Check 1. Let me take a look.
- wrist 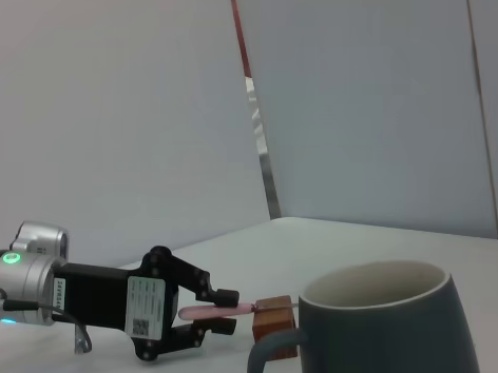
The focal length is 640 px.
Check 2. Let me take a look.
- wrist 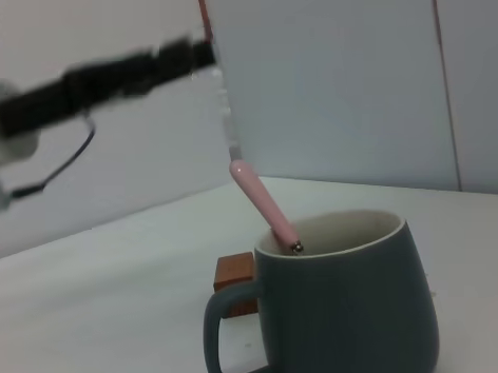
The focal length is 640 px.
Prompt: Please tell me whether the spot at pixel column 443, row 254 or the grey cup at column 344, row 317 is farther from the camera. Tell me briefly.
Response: My answer is the spot at pixel column 443, row 254.

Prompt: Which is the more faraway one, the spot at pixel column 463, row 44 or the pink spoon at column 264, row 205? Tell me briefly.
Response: The spot at pixel column 463, row 44, it's more distant.

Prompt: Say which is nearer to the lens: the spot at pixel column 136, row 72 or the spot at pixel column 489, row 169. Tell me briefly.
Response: That would be the spot at pixel column 136, row 72.

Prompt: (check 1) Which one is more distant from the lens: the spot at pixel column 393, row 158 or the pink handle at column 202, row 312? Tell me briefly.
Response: the spot at pixel column 393, row 158

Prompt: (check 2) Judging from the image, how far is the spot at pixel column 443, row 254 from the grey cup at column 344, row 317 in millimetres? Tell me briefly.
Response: 244 mm or so.

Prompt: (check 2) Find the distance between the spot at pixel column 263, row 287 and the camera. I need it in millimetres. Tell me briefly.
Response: Looks like 325 mm.

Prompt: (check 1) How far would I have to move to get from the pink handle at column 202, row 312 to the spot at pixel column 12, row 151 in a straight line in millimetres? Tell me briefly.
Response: About 442 mm apart.

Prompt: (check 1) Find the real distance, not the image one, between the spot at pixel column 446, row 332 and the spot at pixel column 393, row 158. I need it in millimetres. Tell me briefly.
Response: Best guess: 498 mm.

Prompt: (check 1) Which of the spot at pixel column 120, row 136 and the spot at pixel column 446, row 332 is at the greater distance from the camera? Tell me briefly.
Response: It's the spot at pixel column 120, row 136.

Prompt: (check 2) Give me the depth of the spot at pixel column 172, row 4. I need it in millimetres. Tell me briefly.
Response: Close to 924 mm.

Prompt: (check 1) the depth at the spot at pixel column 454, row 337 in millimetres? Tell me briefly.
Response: Close to 317 mm.

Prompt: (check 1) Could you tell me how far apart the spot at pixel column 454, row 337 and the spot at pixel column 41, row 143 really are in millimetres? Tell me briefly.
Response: 659 mm

